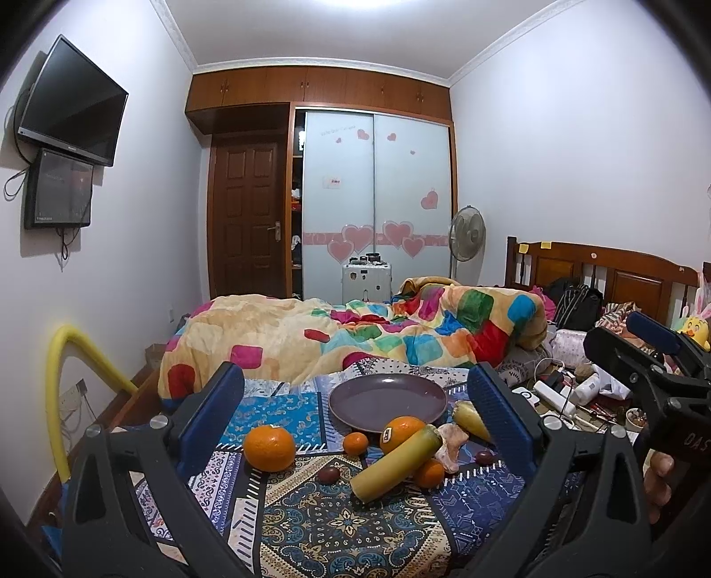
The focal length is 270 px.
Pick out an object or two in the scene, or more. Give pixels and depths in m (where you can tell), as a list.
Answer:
- patterned cloth [329,520]: 0.198 m
- colourful quilt [356,338]
- purple plate [388,401]: 0.435 m
- yellow foam tube [53,388]

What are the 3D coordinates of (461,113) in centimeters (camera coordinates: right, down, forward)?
(99.0, -163.5, 206.7)

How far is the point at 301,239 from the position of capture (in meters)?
2.21

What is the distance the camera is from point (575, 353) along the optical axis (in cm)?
77.7

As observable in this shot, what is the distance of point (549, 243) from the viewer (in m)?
1.32

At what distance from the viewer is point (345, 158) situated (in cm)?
215.2

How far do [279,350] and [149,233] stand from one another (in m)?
1.56

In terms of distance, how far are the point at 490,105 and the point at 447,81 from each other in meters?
0.79

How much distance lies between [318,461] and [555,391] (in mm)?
732

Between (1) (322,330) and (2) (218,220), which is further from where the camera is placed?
(2) (218,220)

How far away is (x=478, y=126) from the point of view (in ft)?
6.13

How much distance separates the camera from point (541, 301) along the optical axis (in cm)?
73.3

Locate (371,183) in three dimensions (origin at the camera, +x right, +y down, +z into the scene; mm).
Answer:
(132, -884, 2224)

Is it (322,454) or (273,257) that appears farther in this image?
(273,257)

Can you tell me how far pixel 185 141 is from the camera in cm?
188.8

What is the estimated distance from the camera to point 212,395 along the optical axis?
0.274 ft

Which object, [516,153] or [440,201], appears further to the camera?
[440,201]

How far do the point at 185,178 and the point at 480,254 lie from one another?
2.70 meters
